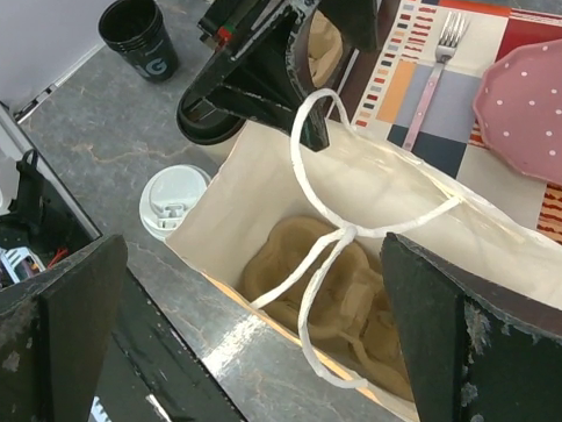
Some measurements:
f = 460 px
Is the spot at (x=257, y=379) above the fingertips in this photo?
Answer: No.
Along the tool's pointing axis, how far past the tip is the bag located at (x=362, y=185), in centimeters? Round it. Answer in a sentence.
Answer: The gripper's remaining advance to be level with the bag located at (x=362, y=185) is 14cm.
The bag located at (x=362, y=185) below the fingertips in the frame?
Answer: No.
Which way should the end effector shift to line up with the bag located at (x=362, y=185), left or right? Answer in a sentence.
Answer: In the photo, the bag located at (x=362, y=185) is found to the right of the gripper.
